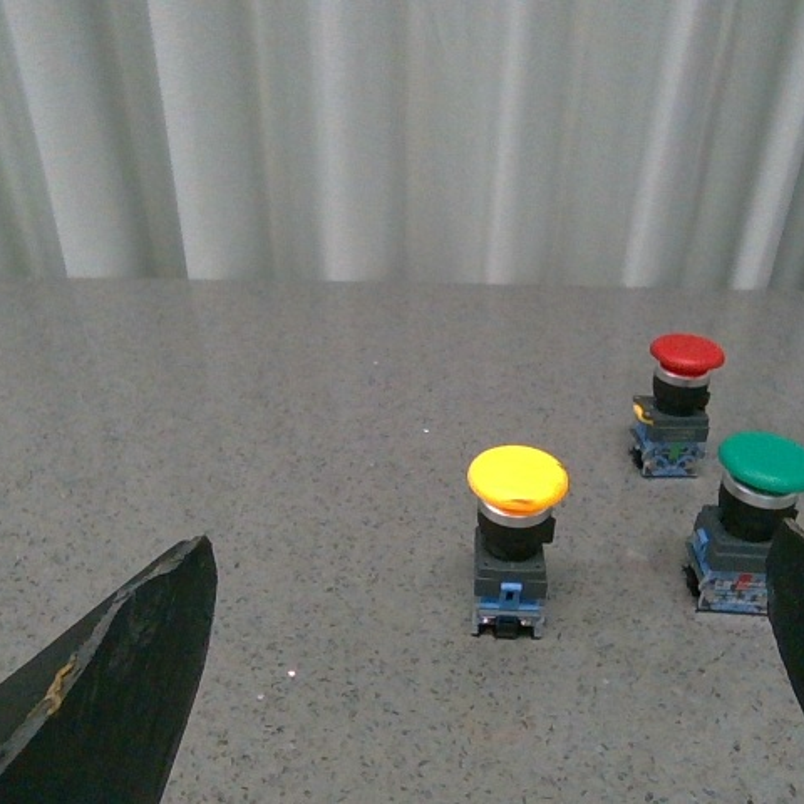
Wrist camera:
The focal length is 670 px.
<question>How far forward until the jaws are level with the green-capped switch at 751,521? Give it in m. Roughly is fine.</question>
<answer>0.14 metres</answer>
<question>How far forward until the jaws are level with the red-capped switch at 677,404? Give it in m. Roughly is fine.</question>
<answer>0.24 metres</answer>
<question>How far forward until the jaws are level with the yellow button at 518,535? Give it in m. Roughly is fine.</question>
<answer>0.12 metres</answer>
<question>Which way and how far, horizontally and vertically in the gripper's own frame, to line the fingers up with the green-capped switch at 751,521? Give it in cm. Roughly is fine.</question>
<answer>right 13 centimetres / down 11 centimetres</answer>
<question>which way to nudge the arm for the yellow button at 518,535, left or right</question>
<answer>right</answer>
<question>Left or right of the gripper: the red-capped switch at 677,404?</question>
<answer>right</answer>
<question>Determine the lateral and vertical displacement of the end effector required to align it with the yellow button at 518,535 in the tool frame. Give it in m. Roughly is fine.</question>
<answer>right 0.03 metres / down 0.10 metres</answer>
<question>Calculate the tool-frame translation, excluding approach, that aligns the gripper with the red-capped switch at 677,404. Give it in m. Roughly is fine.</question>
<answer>right 0.13 metres / down 0.11 metres</answer>
